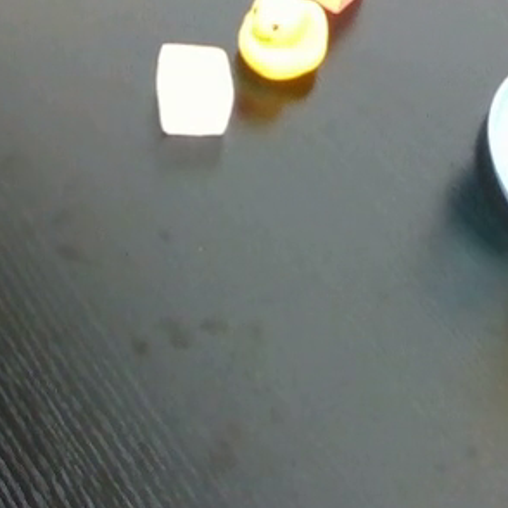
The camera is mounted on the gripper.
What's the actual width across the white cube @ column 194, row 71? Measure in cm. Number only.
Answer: 4.0
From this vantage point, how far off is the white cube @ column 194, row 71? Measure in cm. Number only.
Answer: 56.0
